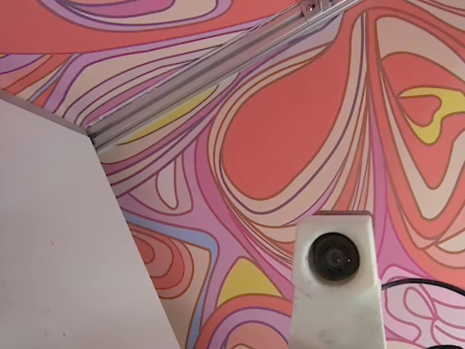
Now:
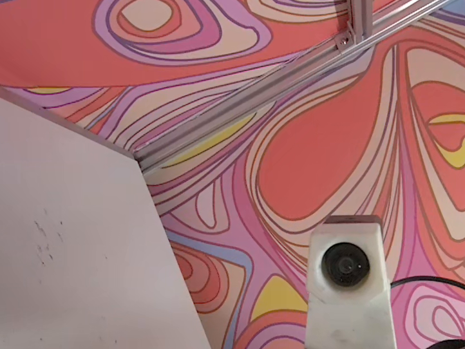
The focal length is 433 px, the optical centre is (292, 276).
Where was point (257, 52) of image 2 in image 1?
[216, 18]
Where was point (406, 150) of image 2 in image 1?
[376, 126]
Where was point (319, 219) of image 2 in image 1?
[290, 201]
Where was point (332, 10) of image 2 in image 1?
out of view
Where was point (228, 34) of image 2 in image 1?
out of view
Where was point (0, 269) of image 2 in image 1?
out of view
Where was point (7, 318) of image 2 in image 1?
out of view
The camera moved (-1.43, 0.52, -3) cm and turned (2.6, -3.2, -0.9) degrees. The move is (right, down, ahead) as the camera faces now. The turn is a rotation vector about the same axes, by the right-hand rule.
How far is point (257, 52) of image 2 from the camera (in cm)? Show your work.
Same point in image 1: (216, 18)
Lens distortion: small, but non-square pixels can throw off triangulation
Depth by eye: about 70.1 cm
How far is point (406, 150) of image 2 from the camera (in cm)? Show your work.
Same point in image 1: (376, 126)
Lens distortion: small, but non-square pixels can throw off triangulation
Depth by eye: about 74.6 cm
